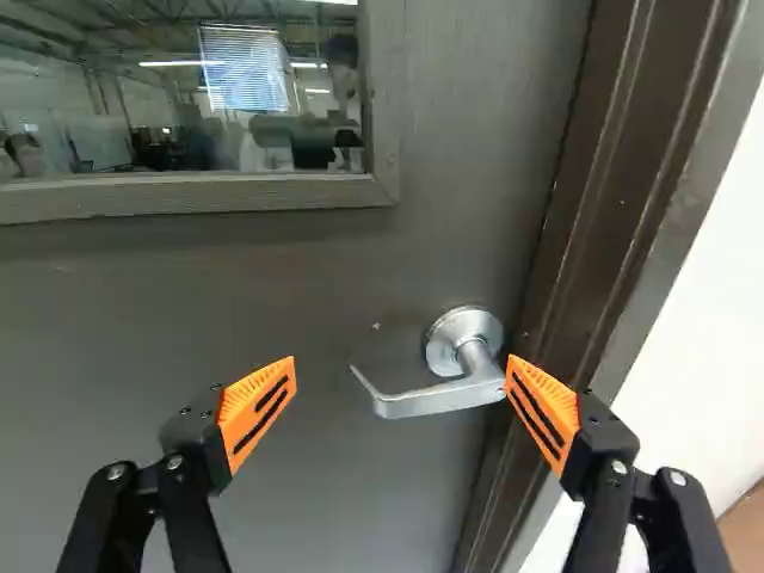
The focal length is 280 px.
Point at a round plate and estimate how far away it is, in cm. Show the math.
Position in the image: (466, 322)
Endpoints: (427, 358), (497, 320)
Size in the image = √((497 - 427)² + (358 - 320)²) = 80 px
Real size ≈ 8.0 cm
Depth = focal length · real size / size in the image = 280 · 8.0 / 80 = 28.0 cm
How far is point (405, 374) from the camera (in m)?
0.301
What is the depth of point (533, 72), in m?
0.197
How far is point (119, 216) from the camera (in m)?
0.183
